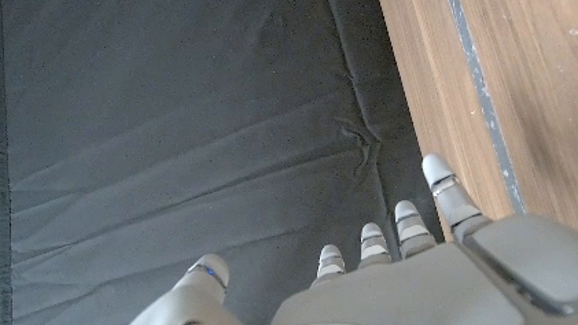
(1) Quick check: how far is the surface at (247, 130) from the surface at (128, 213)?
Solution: Roughly 27.1 centimeters in a straight line.
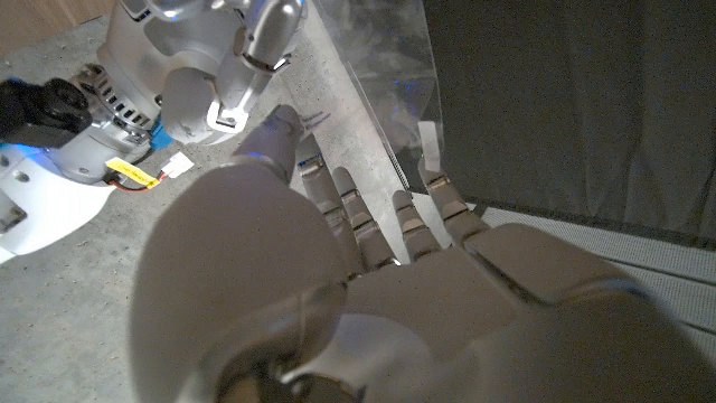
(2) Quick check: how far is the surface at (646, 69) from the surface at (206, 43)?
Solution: Roughly 60.1 centimeters in a straight line.
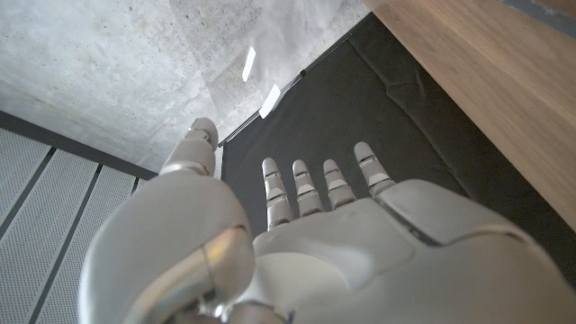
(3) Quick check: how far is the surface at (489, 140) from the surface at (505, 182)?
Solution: Roughly 8.7 centimeters in a straight line.
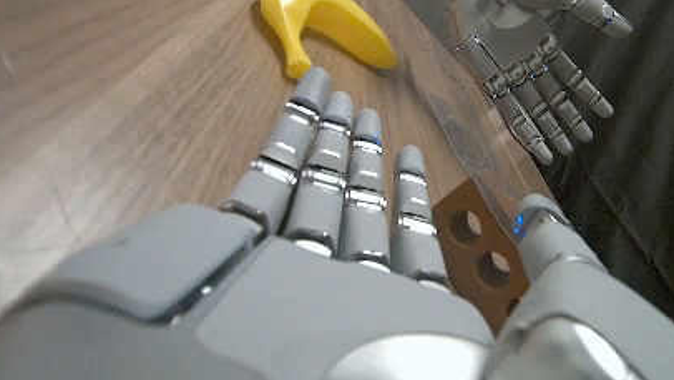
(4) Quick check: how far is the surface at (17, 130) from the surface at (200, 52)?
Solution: Roughly 9.1 centimeters in a straight line.
